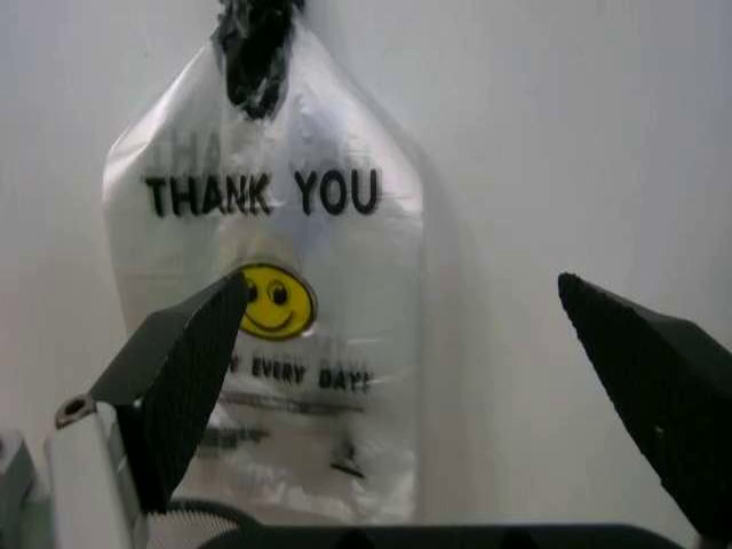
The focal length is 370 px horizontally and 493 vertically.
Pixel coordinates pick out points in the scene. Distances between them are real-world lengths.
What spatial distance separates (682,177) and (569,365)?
0.174 m

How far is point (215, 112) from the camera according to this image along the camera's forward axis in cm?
36.4

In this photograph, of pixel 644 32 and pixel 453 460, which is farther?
pixel 453 460

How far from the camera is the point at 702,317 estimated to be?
0.378m

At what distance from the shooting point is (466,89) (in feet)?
1.182

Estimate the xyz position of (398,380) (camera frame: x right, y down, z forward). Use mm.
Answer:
(35, 73, 356)

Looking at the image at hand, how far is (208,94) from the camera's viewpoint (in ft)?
1.182

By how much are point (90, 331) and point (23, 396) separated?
12.7 cm

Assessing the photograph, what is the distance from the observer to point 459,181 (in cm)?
37.6

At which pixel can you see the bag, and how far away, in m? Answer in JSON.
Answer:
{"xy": [287, 343], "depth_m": 0.379}

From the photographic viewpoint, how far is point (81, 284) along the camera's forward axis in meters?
0.437

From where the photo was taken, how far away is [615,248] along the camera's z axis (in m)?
0.373

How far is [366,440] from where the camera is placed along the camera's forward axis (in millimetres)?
370

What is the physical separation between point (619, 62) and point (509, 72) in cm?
10.0

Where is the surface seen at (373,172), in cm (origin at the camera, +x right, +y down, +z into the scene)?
(1.0, -7.2, 33.6)

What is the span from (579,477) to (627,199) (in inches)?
9.33
